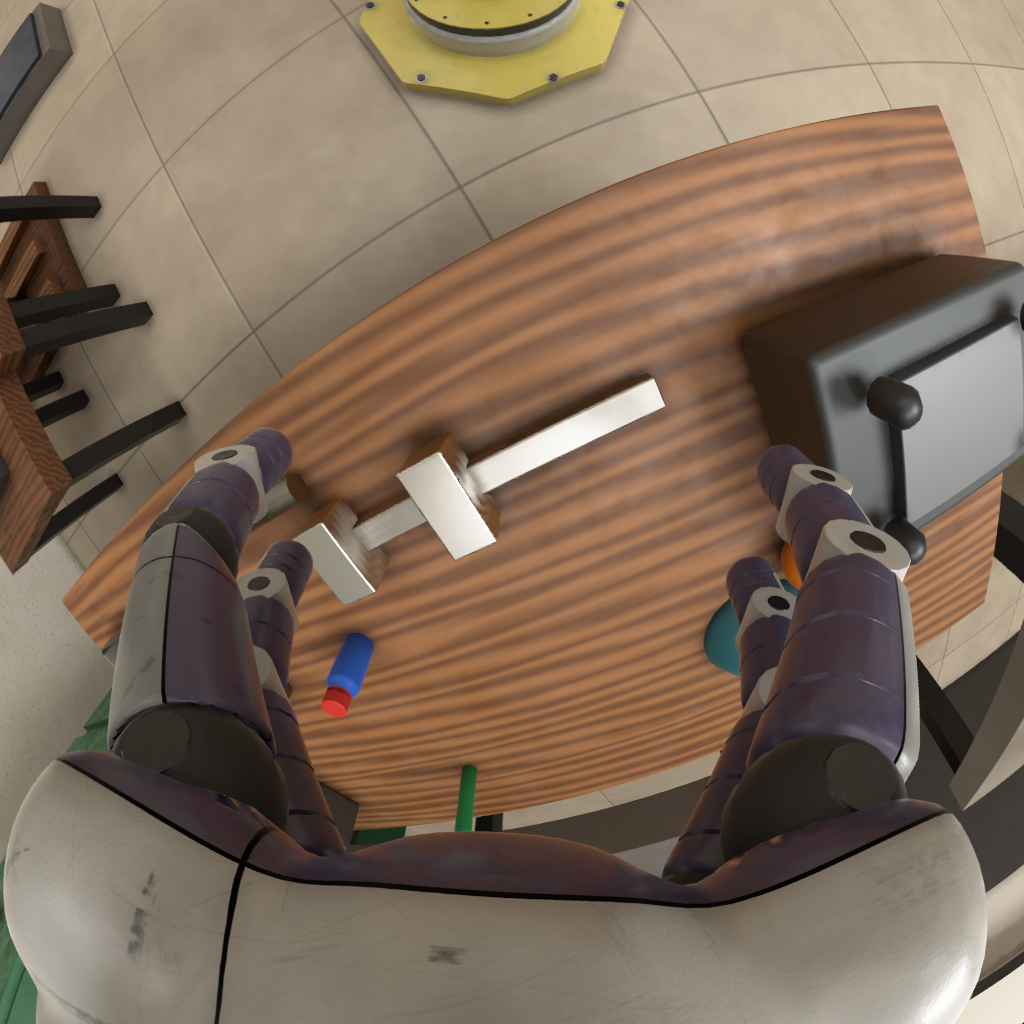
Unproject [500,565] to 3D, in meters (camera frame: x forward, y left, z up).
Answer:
(0.380, 0.009, -0.044)

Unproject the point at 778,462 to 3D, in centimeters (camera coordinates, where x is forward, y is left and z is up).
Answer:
(16.8, -11.0, 2.0)

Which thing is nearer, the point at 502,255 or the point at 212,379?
the point at 502,255

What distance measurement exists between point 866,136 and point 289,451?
0.46m

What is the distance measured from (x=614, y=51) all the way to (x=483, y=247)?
94.8cm

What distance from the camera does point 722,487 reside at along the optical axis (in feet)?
1.12

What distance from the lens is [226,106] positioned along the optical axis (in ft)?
2.20

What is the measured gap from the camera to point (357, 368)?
0.31 m

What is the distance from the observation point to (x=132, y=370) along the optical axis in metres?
0.99

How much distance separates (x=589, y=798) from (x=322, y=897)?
2262 mm

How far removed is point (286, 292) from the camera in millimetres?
918

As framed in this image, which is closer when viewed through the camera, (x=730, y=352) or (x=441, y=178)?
(x=730, y=352)

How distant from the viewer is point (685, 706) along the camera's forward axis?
0.46 metres

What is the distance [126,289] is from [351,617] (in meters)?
1.28

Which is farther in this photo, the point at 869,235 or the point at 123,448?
the point at 123,448

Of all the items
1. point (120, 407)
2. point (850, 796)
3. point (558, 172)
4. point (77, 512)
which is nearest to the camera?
point (850, 796)

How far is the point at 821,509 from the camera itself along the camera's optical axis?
0.12 metres

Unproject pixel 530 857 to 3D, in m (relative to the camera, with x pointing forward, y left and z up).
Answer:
(0.037, -0.002, -0.034)

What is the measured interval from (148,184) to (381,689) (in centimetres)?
139.5

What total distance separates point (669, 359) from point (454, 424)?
0.16m

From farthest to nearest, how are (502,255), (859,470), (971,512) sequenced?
(971,512), (502,255), (859,470)

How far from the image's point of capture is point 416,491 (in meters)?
0.30

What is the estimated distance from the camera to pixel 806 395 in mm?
219
